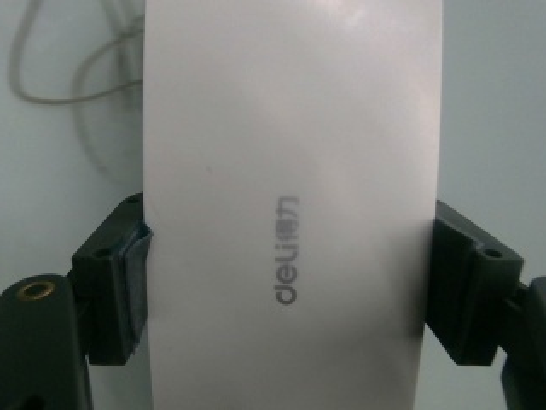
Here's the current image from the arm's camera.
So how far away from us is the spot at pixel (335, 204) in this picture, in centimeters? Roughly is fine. approximately 8 cm
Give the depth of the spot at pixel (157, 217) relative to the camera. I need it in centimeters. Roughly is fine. approximately 8 cm
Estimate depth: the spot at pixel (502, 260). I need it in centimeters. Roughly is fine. approximately 7 cm
